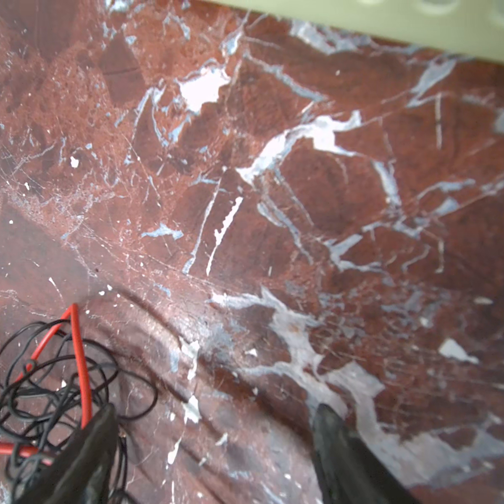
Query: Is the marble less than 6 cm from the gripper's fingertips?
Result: No
